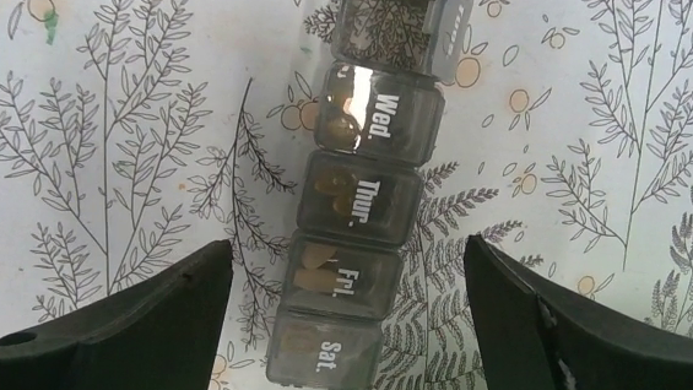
To center on the lid at [315, 351], the arm must translate left.
